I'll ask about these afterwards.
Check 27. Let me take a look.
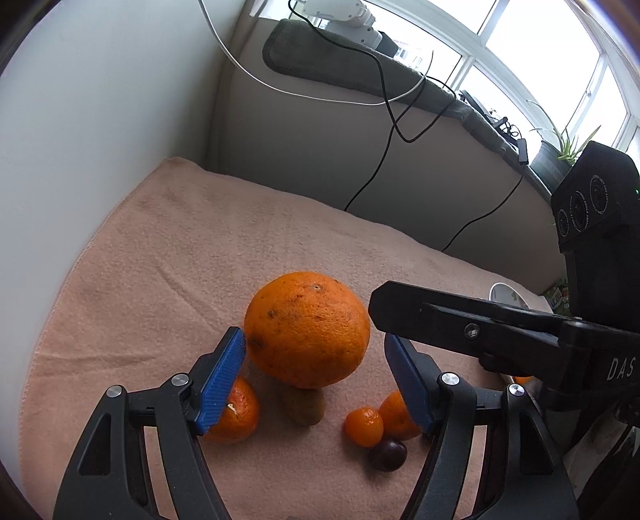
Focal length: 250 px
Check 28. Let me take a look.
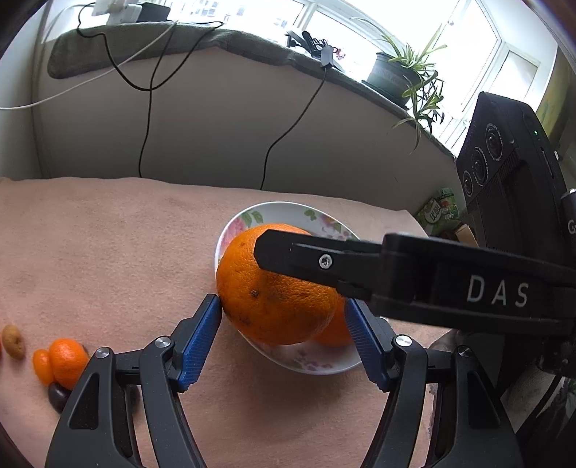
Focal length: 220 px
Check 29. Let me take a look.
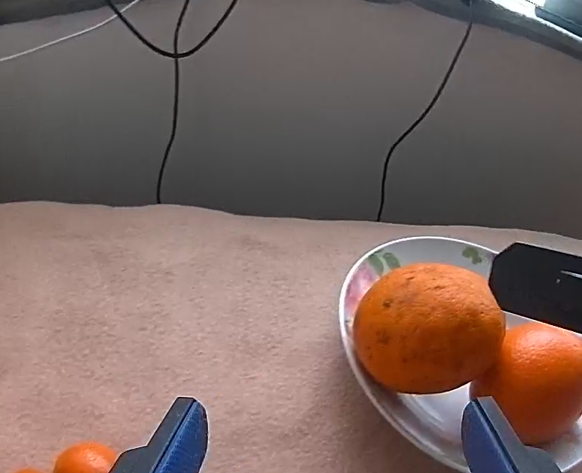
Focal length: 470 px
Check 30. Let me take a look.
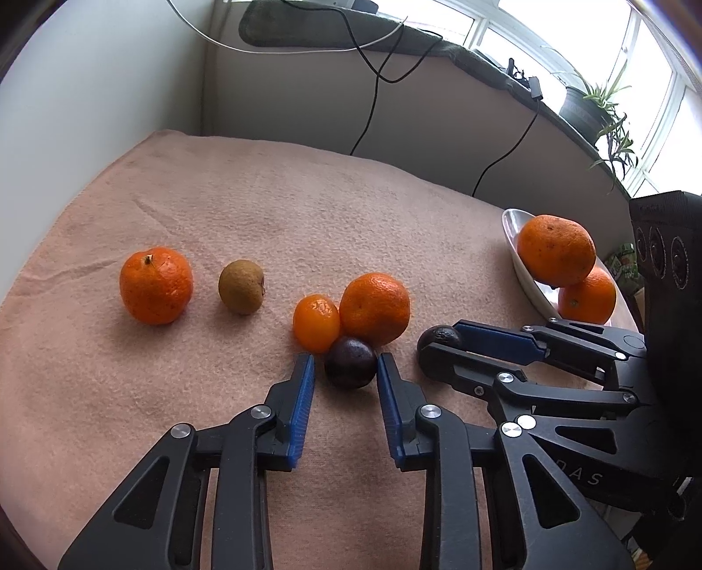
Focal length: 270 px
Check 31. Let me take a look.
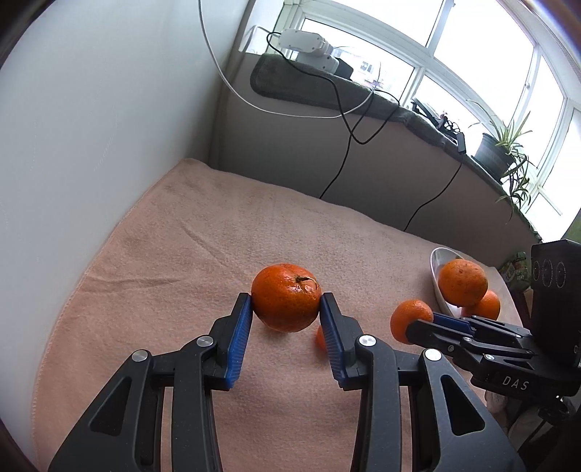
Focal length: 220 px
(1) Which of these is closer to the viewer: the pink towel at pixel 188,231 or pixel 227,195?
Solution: The pink towel at pixel 188,231 is nearer.
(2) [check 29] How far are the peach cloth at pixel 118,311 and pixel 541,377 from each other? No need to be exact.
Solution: Looks like 23 cm.
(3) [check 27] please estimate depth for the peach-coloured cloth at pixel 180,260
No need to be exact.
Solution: It's about 16 cm away.
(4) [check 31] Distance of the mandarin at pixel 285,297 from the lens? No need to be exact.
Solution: 11 cm, roughly.
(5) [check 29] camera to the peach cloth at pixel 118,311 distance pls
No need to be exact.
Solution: Estimated at 25 cm.
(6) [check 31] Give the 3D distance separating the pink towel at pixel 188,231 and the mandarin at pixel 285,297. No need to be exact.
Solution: ~15 cm
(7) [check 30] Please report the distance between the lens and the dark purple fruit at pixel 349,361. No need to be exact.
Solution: Its depth is about 11 cm.
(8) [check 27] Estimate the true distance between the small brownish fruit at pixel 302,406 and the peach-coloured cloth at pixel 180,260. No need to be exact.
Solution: It comes to 13 cm.
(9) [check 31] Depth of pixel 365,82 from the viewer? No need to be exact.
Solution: 92 cm, roughly.
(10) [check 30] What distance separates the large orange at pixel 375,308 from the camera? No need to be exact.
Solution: 12 cm.
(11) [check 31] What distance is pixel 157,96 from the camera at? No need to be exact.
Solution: The camera is 17 cm from pixel 157,96.
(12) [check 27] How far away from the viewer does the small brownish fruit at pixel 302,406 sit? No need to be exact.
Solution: The depth is 12 cm.
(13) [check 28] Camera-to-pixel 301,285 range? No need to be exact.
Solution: Approximately 10 cm.
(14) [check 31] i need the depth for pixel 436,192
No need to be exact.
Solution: Its depth is about 45 cm.
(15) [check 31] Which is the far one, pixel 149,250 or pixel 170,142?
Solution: Looks like pixel 170,142.
